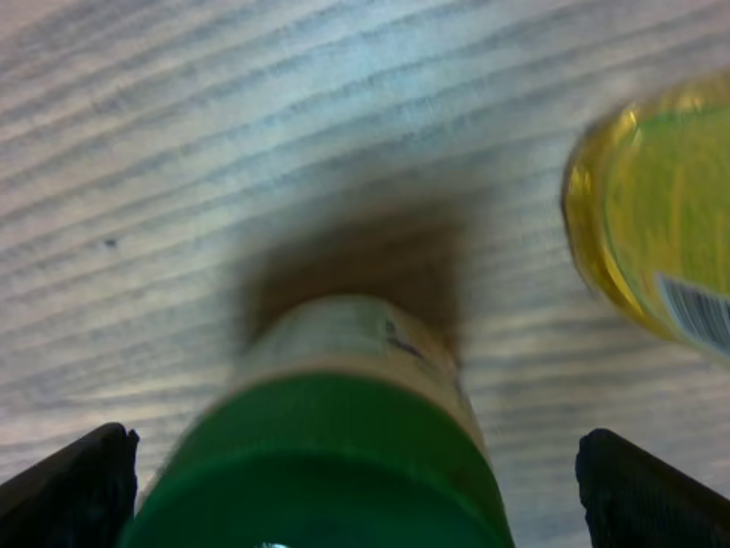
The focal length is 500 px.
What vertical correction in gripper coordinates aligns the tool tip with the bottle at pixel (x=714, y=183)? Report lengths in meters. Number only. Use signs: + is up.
0.050
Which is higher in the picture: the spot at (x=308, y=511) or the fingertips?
the fingertips
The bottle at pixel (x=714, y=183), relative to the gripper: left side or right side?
right
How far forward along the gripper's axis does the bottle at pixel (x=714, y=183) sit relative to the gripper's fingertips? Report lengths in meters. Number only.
0.010
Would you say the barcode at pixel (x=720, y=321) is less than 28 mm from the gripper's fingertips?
no
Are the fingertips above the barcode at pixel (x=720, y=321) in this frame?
no
